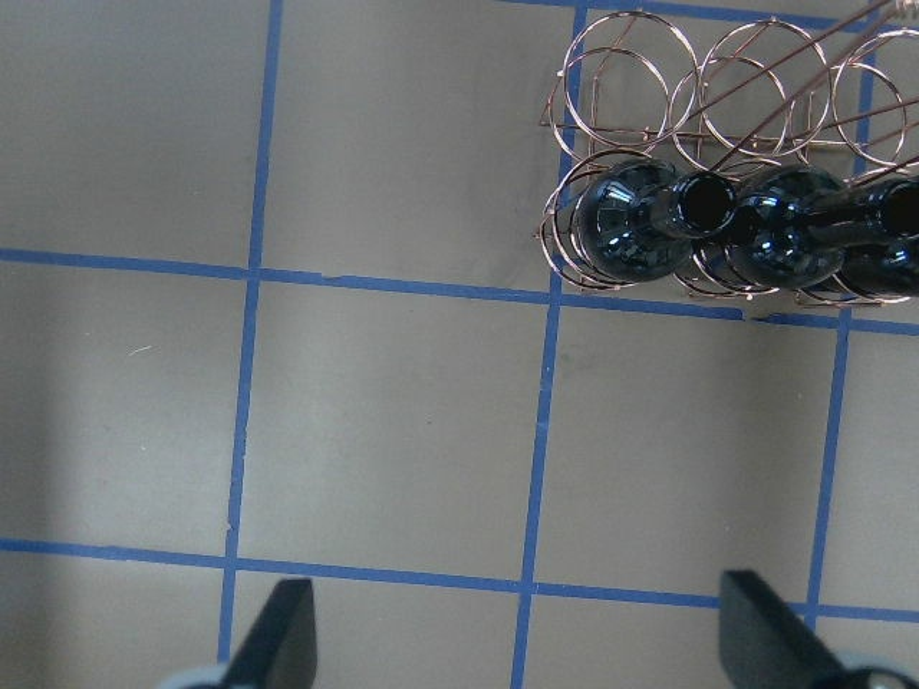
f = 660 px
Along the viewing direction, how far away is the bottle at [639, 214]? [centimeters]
34.1 cm

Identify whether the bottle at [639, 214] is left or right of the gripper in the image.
right

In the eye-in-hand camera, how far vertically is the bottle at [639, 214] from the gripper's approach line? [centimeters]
up 10.8 cm

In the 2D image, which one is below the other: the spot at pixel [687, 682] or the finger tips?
the spot at pixel [687, 682]

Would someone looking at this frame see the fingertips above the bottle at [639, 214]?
no

